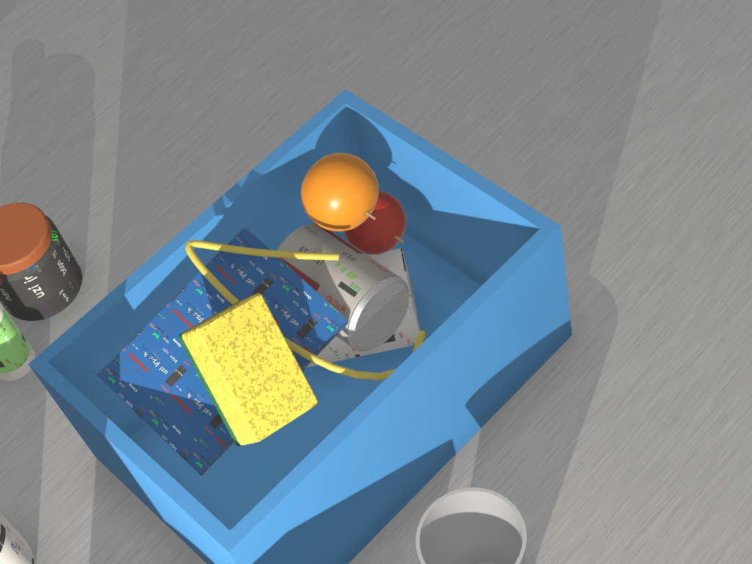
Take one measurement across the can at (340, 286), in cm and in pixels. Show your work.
Physical size ≈ 12.6 cm
Endpoints: (281, 243), (397, 328)
Apparent size = √((397 − 281)² + (328 − 243)²) = 144 px
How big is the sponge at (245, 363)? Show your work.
Physical size ≈ 10.4 cm
Endpoints: (218, 313), (280, 428)
Apparent size = √((280 − 218)² + (428 − 313)²) = 131 px
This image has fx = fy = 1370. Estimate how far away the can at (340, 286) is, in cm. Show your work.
Distance from the camera = focal length × physical size / apparent size = 1370 × 12.6 / 144 = 119.9 cm
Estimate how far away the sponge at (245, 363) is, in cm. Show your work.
Distance from the camera = focal length × physical size / apparent size = 1370 × 10.4 / 131 = 108.8 cm
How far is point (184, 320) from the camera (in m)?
1.15
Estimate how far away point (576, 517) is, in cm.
117.1
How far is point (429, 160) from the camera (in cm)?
120.8
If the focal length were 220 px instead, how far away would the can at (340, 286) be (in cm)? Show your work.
Distance from the camera = focal length × physical size / apparent size = 220 × 12.6 / 144 = 19.2 cm
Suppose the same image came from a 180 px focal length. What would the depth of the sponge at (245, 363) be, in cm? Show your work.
Distance from the camera = focal length × physical size / apparent size = 180 × 10.4 / 131 = 14.3 cm
